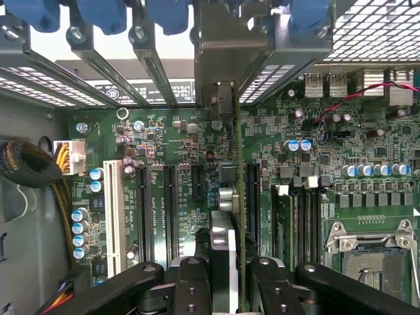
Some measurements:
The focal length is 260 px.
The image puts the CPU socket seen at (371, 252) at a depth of 20.2 cm.
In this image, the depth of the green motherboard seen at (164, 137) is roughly 19.4 cm.
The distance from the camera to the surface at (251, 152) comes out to 19.7 cm.
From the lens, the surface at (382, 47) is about 13.9 cm away.
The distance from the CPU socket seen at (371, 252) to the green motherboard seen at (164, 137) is 18.5 cm.
